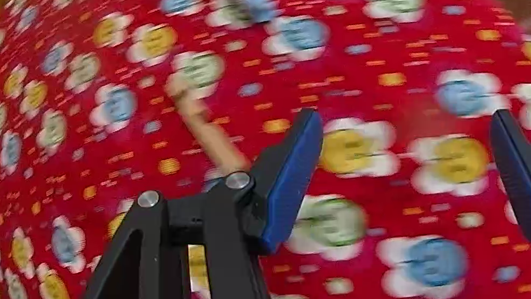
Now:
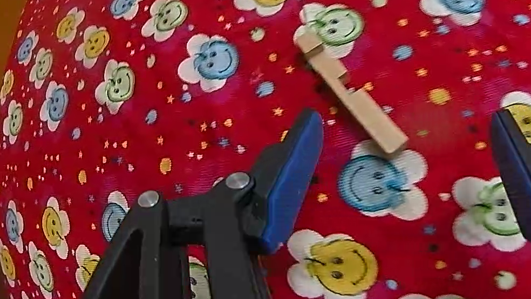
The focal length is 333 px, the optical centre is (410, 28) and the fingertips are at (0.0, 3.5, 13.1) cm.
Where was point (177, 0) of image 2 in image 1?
[92, 56]
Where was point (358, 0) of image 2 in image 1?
[219, 45]
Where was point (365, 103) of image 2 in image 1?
[217, 135]
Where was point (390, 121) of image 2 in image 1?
[231, 149]
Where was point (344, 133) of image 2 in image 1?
[204, 160]
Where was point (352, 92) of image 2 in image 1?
[208, 127]
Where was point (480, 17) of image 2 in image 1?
[318, 51]
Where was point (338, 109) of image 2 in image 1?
[199, 141]
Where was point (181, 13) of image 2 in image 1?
[94, 67]
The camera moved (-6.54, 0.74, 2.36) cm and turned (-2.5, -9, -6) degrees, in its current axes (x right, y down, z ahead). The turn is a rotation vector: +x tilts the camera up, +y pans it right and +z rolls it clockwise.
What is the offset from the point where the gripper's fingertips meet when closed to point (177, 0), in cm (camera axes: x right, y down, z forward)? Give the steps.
In image 1: (92, 56)
Lens distortion: too large to triangulate
Estimated depth ≈ 18.1 cm
Right of the camera ≈ -15.4 cm
Down from the camera ≈ -1.9 cm
Offset = (right, down, depth) − fingertips = (-15.4, -1.9, 18.1) − (0.0, 3.5, 13.1) = (-15.4, -5.4, 5.0) cm
If I closed now, would that point be between the fingertips? no
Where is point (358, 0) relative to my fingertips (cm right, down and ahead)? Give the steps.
In image 1: (219, 45)
Lens distortion: too large to triangulate
Estimated depth ≈ 19.1 cm
Right of the camera = (x − centre x) × depth ÷ focal length = (358 − 410) × 19.1 ÷ 333 = -3.0 cm
Down from the camera = (y − centre y) × depth ÷ focal length = (0 − 28) × 19.1 ÷ 333 = -1.6 cm
Offset = (right, down, depth) − fingertips = (-3.0, -1.6, 19.1) − (0.0, 3.5, 13.1) = (-3.0, -5.1, 6.0) cm
If I closed now, would that point be between the fingertips? no
